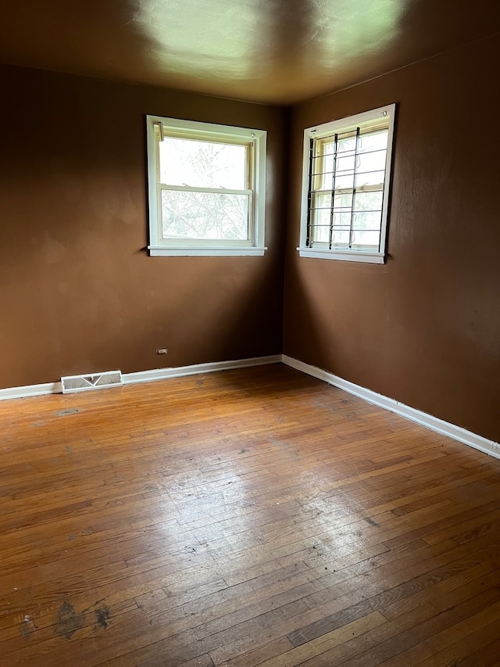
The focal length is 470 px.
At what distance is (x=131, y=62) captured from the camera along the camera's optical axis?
11.1 feet

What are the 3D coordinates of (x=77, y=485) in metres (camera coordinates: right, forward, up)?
(-0.94, 2.58, -0.82)

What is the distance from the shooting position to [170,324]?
4.43 meters

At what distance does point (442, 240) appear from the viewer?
10.5 ft

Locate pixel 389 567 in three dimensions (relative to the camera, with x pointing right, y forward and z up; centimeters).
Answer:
(58, 198, -98)

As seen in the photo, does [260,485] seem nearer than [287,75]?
Yes

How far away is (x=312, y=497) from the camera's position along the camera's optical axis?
2.49m

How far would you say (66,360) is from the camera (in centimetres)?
404

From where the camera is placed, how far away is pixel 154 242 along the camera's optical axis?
4211 millimetres

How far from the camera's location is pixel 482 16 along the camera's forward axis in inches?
99.2

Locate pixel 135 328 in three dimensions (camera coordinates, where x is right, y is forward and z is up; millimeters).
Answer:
(-1034, 4281, 49)

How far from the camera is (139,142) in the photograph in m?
4.01

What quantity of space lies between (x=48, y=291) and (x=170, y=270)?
1058 mm

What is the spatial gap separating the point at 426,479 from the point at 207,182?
315 centimetres

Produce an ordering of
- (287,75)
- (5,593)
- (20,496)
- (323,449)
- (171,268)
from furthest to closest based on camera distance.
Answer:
(171,268)
(287,75)
(323,449)
(20,496)
(5,593)

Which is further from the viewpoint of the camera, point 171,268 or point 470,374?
point 171,268

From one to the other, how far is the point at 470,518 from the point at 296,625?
1.12 m

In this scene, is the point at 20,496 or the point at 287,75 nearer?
the point at 20,496

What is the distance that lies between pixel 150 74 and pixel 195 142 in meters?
0.77

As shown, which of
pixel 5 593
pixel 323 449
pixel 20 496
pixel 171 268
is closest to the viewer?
pixel 5 593

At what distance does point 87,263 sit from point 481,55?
10.4ft

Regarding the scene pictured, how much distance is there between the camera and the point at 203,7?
253 cm

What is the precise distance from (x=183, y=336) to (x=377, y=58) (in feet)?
9.00
